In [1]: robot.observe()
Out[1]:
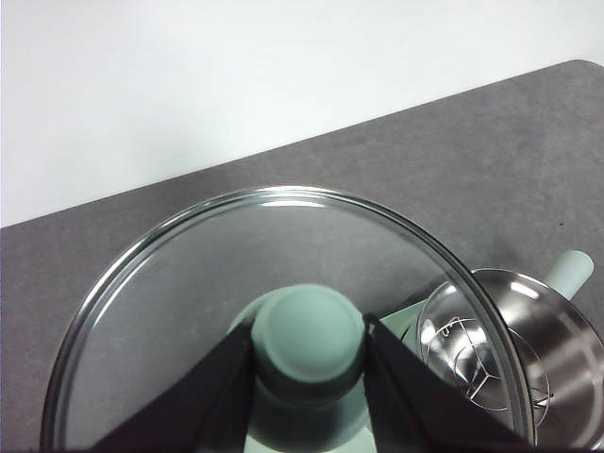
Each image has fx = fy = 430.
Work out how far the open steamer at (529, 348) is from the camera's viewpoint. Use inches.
approx. 14.9 in

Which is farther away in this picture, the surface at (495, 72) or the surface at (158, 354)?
the surface at (495, 72)

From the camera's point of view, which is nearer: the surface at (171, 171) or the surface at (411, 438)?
the surface at (411, 438)

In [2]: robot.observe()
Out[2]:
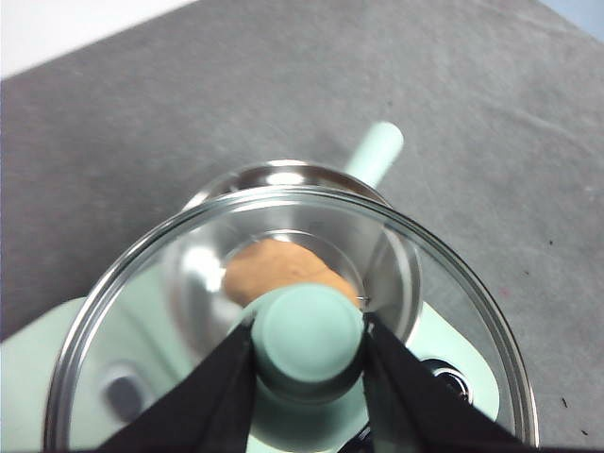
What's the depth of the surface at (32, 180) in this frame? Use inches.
approx. 16.3 in

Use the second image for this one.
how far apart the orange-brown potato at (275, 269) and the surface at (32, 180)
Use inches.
approx. 13.8 in

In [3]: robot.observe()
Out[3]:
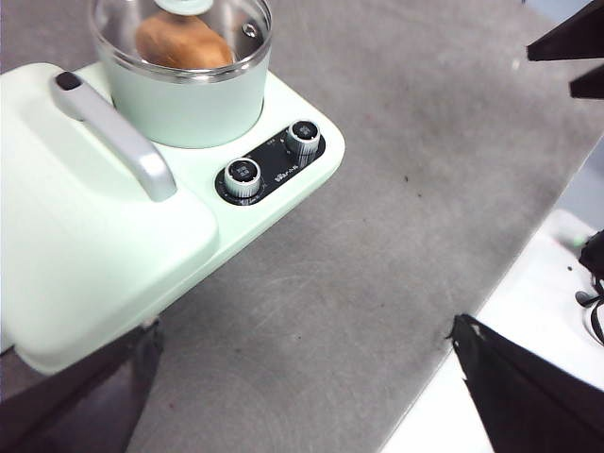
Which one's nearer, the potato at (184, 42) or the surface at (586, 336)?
the potato at (184, 42)

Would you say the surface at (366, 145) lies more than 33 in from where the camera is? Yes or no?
no

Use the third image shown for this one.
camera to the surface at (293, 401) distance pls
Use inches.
approx. 14.4 in

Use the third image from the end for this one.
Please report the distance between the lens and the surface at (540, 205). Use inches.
approx. 24.4 in

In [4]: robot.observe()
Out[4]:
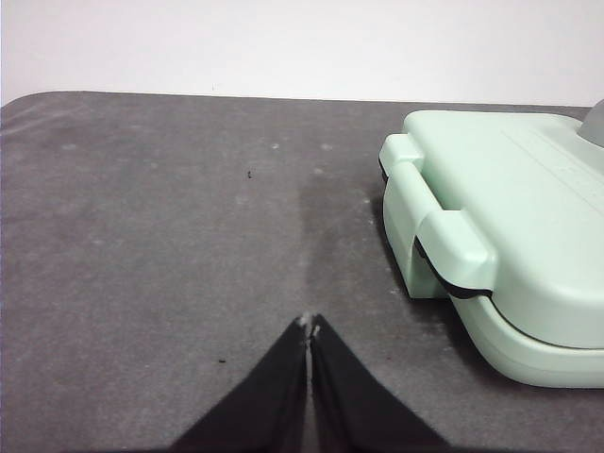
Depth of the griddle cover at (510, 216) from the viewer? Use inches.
approx. 9.5 in

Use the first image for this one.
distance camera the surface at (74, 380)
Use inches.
approx. 5.5 in

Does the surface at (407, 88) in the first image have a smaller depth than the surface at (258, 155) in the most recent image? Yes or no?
no

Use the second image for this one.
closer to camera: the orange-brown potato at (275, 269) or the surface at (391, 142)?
the orange-brown potato at (275, 269)

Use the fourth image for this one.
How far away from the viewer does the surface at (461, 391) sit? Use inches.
approx. 9.7 in

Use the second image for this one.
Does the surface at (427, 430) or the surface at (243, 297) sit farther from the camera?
the surface at (243, 297)

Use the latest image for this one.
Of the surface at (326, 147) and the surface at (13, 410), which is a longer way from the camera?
the surface at (326, 147)

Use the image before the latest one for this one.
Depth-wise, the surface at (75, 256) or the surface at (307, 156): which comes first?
the surface at (75, 256)

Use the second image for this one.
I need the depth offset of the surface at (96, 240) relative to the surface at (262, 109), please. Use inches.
approx. -4.0 in

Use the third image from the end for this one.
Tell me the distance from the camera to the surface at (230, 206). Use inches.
approx. 6.7 in

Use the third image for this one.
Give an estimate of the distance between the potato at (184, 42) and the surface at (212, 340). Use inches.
approx. 10.3 in

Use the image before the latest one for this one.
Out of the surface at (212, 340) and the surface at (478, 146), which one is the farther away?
the surface at (478, 146)

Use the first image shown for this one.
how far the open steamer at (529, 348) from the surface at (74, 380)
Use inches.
approx. 14.4 in

